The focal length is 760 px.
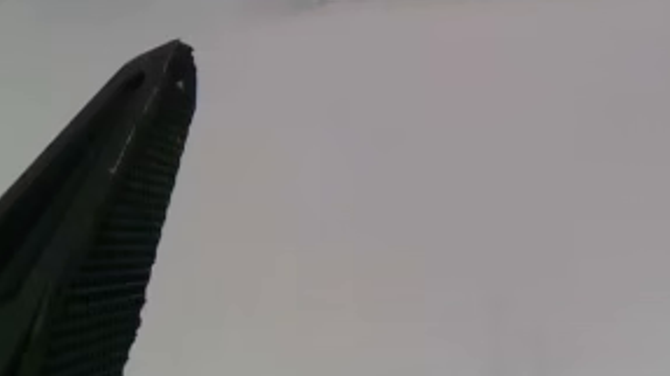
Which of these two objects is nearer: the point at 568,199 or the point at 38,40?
the point at 568,199

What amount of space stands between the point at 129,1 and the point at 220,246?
0.200 m

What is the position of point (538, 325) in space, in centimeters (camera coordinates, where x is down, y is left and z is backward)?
(4.6, -6.8, -25.4)

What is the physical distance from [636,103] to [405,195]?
0.368 ft

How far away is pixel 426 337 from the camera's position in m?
0.258

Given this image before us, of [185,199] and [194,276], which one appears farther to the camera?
[185,199]

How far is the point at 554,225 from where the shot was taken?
0.923 feet

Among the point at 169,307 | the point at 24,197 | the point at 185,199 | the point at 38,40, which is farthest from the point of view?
the point at 38,40

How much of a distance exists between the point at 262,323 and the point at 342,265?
0.035m

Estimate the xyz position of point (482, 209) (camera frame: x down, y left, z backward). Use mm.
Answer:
(8, -58, -292)

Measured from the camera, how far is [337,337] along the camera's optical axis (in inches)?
10.38

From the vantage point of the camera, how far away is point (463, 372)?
24.7 cm

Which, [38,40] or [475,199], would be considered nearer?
[475,199]

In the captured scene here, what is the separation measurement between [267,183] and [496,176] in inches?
3.71

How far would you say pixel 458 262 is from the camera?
277 millimetres

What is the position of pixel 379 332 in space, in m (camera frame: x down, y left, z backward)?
(0.048, -0.016, -0.262)

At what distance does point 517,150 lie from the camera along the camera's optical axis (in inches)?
12.21

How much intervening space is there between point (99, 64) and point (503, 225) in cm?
22.8

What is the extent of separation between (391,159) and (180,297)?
99 millimetres

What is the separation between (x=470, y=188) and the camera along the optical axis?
0.301 meters

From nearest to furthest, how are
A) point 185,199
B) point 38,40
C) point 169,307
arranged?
1. point 169,307
2. point 185,199
3. point 38,40

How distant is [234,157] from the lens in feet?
1.091

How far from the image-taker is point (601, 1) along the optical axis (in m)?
0.375
